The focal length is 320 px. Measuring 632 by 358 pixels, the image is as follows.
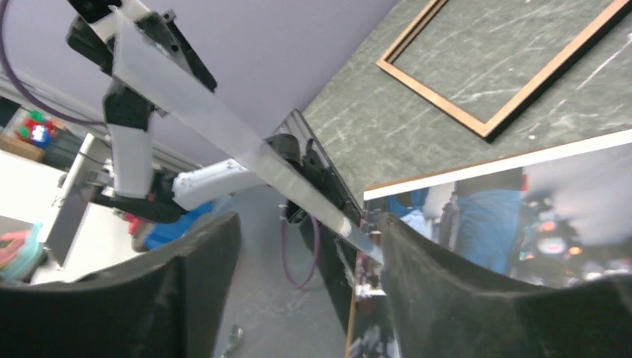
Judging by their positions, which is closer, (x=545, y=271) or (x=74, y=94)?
(x=545, y=271)

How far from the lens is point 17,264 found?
2313mm

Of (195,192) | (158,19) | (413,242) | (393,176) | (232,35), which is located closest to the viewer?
(413,242)

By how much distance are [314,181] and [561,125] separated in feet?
1.334

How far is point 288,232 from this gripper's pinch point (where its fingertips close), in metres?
0.555

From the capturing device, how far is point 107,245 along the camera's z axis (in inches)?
112.58

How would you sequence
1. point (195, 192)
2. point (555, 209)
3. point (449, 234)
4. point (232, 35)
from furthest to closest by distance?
point (232, 35) → point (195, 192) → point (449, 234) → point (555, 209)

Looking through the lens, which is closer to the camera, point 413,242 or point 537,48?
point 413,242

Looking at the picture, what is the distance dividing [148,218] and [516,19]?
0.740 m

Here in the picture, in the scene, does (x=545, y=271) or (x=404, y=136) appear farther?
(x=404, y=136)

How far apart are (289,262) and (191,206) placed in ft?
0.739

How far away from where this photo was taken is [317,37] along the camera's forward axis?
79.7cm

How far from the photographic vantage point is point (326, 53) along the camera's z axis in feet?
2.706

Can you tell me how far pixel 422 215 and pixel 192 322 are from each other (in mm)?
431

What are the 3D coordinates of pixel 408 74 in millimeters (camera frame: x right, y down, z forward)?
(171, -203, 641)

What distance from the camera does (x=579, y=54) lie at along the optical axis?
417mm

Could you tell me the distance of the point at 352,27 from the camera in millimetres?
806

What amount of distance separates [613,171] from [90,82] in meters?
0.960

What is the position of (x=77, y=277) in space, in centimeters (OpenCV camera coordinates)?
(-192.1, 78.1, 250.9)

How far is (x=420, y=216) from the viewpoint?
0.482m

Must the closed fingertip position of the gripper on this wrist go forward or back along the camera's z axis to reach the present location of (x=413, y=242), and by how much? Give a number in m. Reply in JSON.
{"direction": "back", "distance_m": 0.046}

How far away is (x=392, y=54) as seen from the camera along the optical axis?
69.3cm

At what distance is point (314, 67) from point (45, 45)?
586 millimetres

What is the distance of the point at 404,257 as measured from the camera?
0.333 feet

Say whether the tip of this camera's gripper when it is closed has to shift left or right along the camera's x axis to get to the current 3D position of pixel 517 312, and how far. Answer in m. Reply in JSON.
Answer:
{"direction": "right", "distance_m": 0.033}

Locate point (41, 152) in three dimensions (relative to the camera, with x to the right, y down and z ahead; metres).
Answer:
(-2.777, -0.246, 3.164)

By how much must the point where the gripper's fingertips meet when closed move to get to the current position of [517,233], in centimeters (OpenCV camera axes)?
(23.8, 4.7, 23.2)
